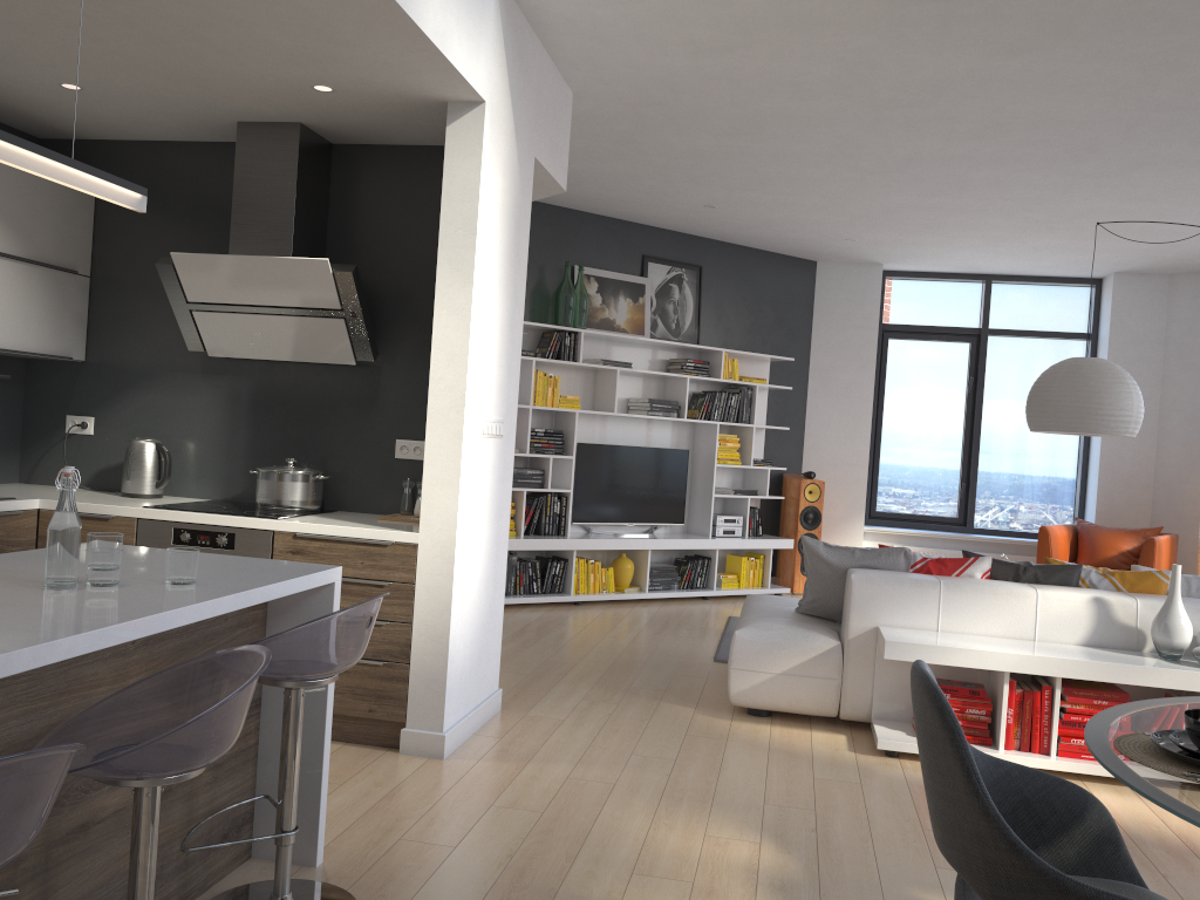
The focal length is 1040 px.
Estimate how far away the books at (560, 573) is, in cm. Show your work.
Edge pixels: (560, 557), (555, 593)
True size ≈ 27.7 cm
Size in the image = sqrt((560 - 555)^2 + (593 - 557)^2) = 36 px
Distance from the camera = focal length * true size / size in the image = 1040 * 27.7 / 36 = 800.2 cm
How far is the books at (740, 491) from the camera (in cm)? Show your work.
Edge pixels: (714, 490), (760, 493)
True size ≈ 38.7 cm
Size in the image = sqrt((760 - 714)^2 + (493 - 490)^2) = 46 px
Distance from the camera = focal length * true size / size in the image = 1040 * 38.7 / 46 = 875.0 cm
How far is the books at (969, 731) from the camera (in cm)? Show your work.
Edge pixels: (911, 724), (990, 735)
True size ≈ 35.0 cm
Size in the image = sqrt((990 - 911)^2 + (735 - 724)^2) = 80 px
Distance from the camera = focal length * true size / size in the image = 1040 * 35.0 / 80 = 455.0 cm
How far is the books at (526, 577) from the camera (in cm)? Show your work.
Edge pixels: (526, 559), (526, 595)
True size ≈ 26.5 cm
Size in the image = 595 - 559 = 36 px
Distance from the camera = focal length * true size / size in the image = 1040 * 26.5 / 36 = 765.6 cm
